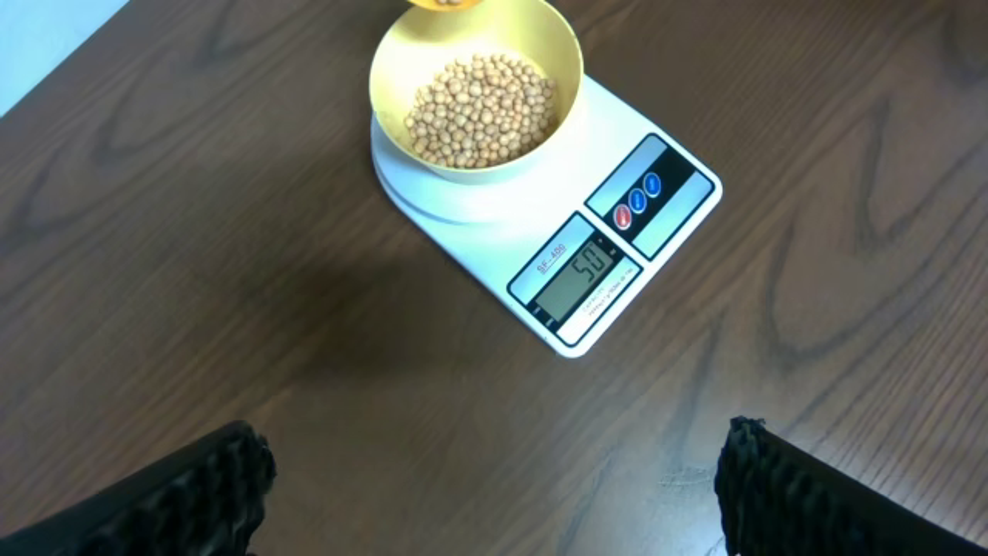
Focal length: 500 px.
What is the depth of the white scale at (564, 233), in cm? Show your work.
Physical size ≈ 15.2 cm
Opposite edges: (458, 261), (608, 91)
Apparent size = √((608 − 458)² + (261 − 91)²) = 227 px
Depth = focal length × physical size / apparent size = 500 × 15.2 / 227 = 33.5 cm
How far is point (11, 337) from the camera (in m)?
0.355
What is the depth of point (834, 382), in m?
0.296
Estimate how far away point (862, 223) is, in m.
0.319
